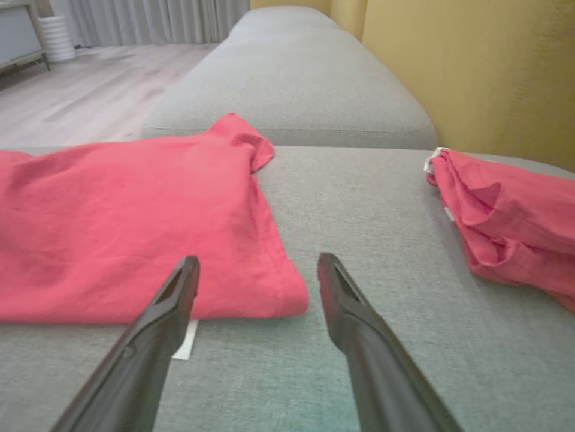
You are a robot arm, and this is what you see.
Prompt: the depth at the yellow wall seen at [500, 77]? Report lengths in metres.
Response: 0.467 m.

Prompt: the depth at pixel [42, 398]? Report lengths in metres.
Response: 0.120 m.

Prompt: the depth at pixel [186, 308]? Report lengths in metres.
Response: 0.085 m.

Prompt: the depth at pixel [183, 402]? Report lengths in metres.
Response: 0.125 m.

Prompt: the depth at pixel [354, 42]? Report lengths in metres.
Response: 1.033 m.

